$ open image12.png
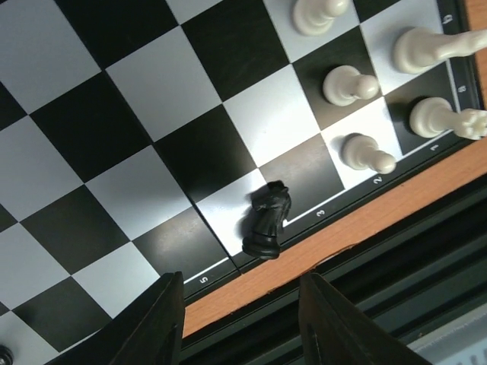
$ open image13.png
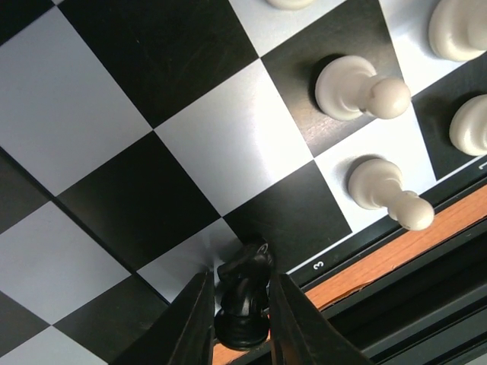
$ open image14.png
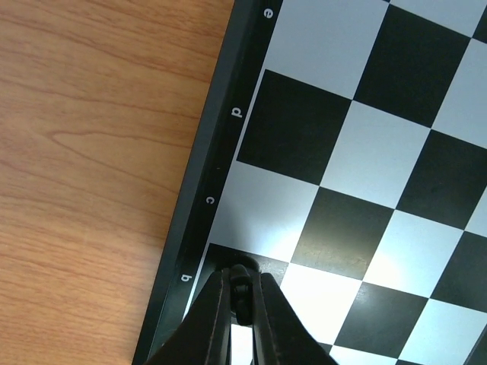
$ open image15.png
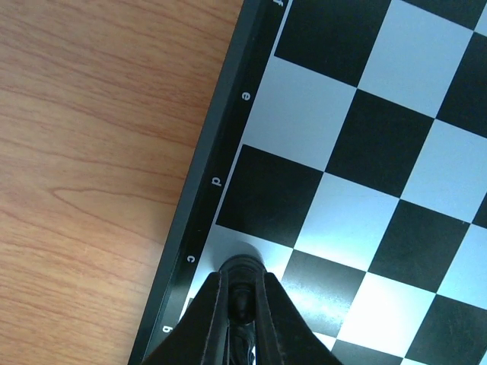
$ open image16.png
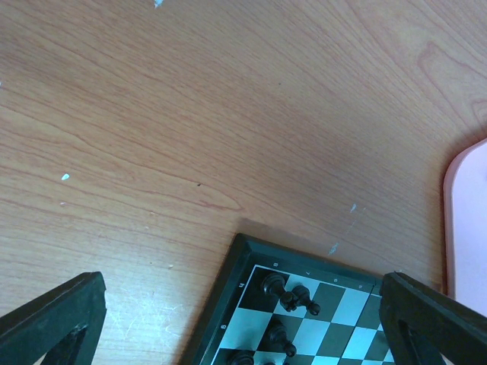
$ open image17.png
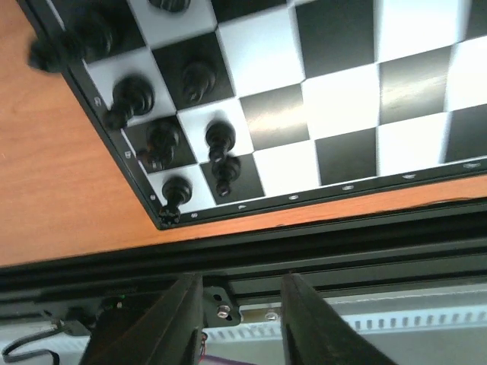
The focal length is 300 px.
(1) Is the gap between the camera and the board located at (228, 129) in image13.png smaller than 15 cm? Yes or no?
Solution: yes
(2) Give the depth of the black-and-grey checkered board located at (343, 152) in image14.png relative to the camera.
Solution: 10.5 cm or so.
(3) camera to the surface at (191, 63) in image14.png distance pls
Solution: It's 10.9 cm away.
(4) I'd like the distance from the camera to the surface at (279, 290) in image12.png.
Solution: Roughly 17.7 cm from the viewpoint.
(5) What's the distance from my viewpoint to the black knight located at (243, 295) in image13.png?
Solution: Roughly 9.1 cm from the viewpoint.
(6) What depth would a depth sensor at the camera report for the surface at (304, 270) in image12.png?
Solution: It's roughly 17.4 cm from the lens.
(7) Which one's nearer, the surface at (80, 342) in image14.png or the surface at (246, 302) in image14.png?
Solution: The surface at (246, 302) in image14.png is nearer the lens.
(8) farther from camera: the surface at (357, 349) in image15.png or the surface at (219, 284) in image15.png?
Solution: The surface at (357, 349) in image15.png is farther.
